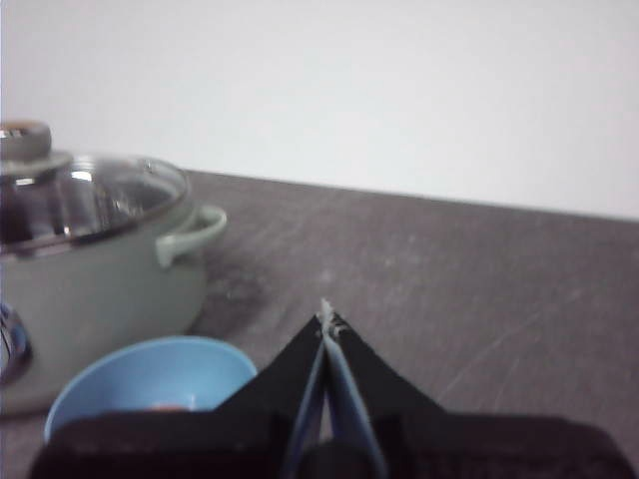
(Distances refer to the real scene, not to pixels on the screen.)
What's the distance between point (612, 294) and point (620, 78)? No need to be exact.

0.33m

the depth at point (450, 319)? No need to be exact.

0.46m

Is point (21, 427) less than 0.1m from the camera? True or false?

False

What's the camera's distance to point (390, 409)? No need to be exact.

0.08m

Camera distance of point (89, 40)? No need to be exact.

0.87m

